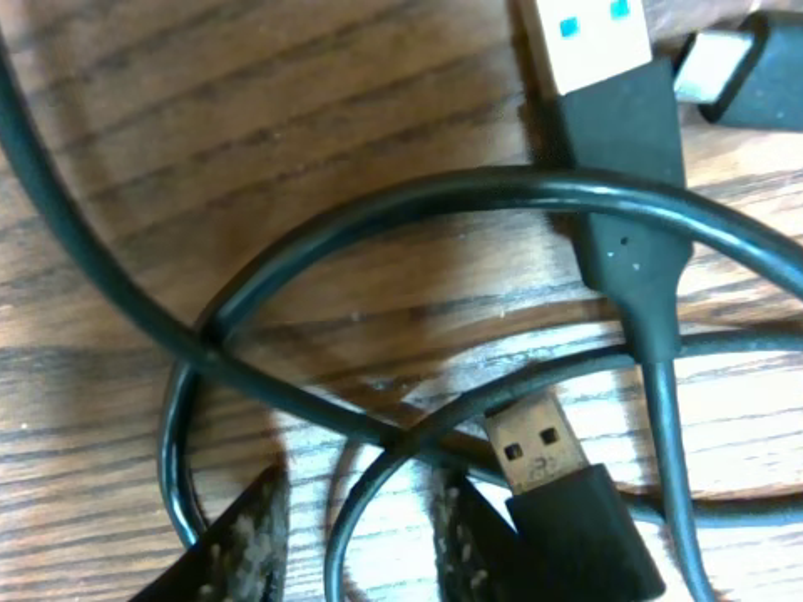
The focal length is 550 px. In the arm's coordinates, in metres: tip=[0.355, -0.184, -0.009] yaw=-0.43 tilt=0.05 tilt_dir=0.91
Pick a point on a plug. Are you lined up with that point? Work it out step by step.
Plug: pixel (798, 74)
Going straight down, the gripper lands at: (362, 494)
Error right in the picture ≈ 0.051 m
Error up in the picture ≈ 0.069 m
Picture right, in the arm's axes = (cos(yaw), sin(yaw)) = (cos(-0.43), sin(-0.43)) = (0.909, -0.417)
Picture up, in the arm's axes = (-sin(yaw), cos(yaw)) = (0.417, 0.909)
Move = error right × picture right + error up × picture up = 0.051 × (0.909, -0.417) + 0.069 × (0.417, 0.909) = (0.075, 0.041) m
New position = tip + move = (0.355, -0.184) + (0.075, 0.041) = (0.430, -0.143) m
Length of the move = √(0.075² + 0.041²) = 0.085 m
Lined up (within 0.02 m)? 0.085 ≥ 0.02, so no
